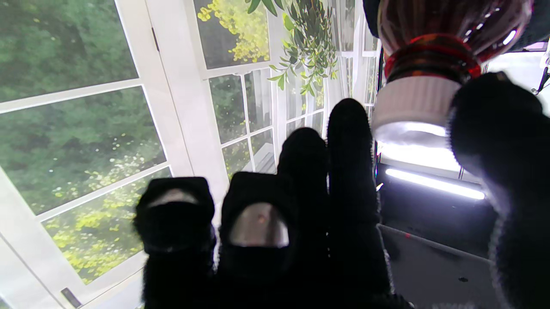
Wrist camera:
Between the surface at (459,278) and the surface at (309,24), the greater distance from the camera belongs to the surface at (459,278).
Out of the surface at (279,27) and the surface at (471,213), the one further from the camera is the surface at (471,213).
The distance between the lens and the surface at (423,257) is 2.48 meters.
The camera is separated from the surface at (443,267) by 2.33 meters.
